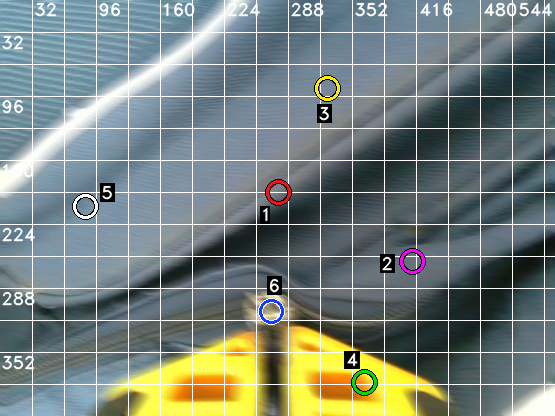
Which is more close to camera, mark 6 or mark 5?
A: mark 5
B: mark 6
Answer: B: mark 6
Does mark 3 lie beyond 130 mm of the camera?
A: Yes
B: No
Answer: B: No
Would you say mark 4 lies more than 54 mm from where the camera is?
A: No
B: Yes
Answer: B: Yes
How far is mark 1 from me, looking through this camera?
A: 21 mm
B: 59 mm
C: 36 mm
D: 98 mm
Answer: D: 98 mm
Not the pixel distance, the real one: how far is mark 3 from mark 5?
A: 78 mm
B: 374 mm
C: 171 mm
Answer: A: 78 mm
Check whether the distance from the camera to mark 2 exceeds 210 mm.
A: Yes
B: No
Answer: B: No
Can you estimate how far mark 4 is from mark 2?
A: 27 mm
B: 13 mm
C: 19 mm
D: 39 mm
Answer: D: 39 mm
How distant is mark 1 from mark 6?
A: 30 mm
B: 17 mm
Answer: A: 30 mm
